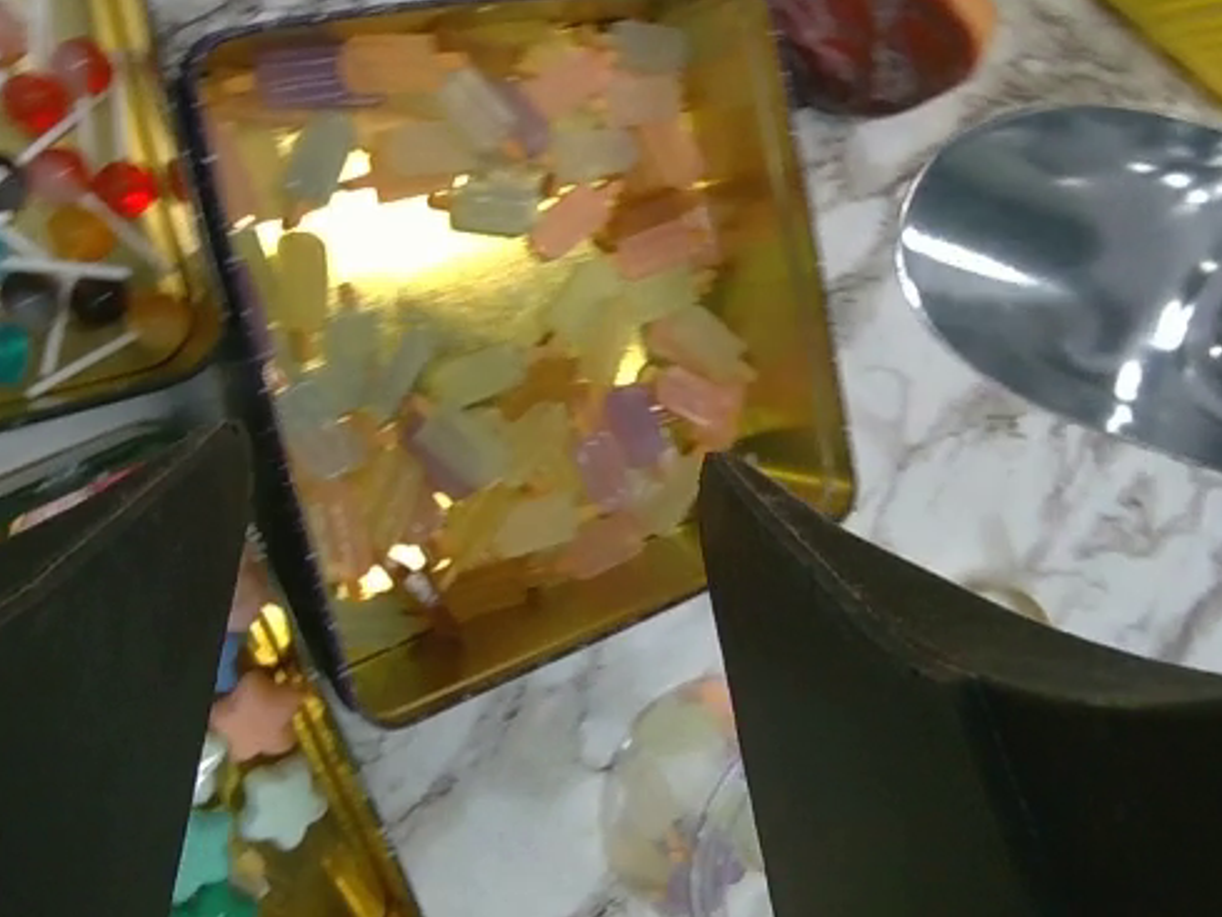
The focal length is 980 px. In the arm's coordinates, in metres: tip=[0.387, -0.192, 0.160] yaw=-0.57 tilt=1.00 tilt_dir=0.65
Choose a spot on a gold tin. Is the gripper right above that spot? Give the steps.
Gold tin: pixel (398, 668)
Where the gripper would land: (308, 449)
Offset right in the picture ≈ 0.034 m
Offset up in the picture ≈ -0.062 m
Picture right, in the arm's axes = (cos(yaw), sin(yaw)) = (cos(-0.57), sin(-0.57)) = (0.842, -0.540)
Picture up, in the arm's axes = (-sin(yaw), cos(yaw)) = (0.540, 0.842)
Move = offset right * picture right + offset up * picture up = 0.034 * (0.842, -0.540) + (-0.062) * (0.540, 0.842) = (-0.005, -0.071) m
New position = tip + move = (0.387, -0.192) + (-0.005, -0.071) = (0.382, -0.263) m
Distance to move = sqrt((-0.005)^2 + (-0.071)^2) = 0.071 m
Lined up (within 0.02 m)? 0.071 >= 0.02, so no
